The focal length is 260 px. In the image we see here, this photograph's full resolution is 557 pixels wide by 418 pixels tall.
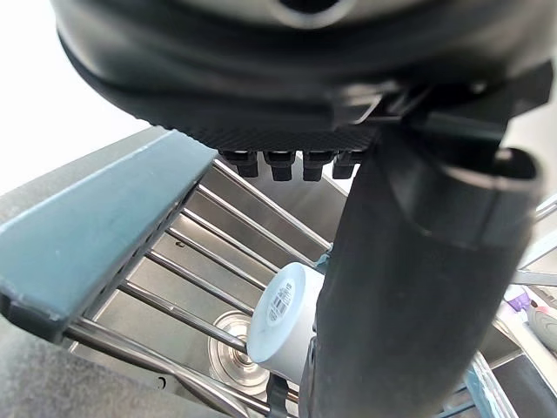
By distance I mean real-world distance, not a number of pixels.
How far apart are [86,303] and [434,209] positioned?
115 millimetres

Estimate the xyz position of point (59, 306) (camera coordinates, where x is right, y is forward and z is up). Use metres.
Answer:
(-0.076, 0.083, -0.027)

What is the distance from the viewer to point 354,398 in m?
0.07

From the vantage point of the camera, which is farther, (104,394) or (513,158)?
(104,394)

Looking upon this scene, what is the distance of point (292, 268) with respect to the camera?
0.20m

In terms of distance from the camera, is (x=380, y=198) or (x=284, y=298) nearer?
(x=380, y=198)

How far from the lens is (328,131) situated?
0.06 metres

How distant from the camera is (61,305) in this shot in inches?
3.31

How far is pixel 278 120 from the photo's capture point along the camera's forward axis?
0.06m

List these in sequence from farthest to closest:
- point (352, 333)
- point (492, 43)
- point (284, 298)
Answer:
point (284, 298), point (352, 333), point (492, 43)

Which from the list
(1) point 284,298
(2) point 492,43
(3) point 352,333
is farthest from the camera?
(1) point 284,298

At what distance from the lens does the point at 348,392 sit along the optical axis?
0.217ft

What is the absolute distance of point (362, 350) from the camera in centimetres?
6.1

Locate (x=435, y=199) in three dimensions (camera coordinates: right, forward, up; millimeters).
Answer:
(26, 46, 4)

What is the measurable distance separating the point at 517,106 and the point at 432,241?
0.03 metres

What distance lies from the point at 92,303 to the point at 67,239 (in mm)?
28

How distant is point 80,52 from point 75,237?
0.265 ft

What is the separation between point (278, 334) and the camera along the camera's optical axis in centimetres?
16.5

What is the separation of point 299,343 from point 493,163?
14.5cm

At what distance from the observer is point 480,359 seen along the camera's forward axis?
0.31 meters

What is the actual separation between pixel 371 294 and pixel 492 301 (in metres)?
0.02

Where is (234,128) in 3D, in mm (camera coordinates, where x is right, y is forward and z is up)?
(-14, 63, 23)

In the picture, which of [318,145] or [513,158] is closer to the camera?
[513,158]
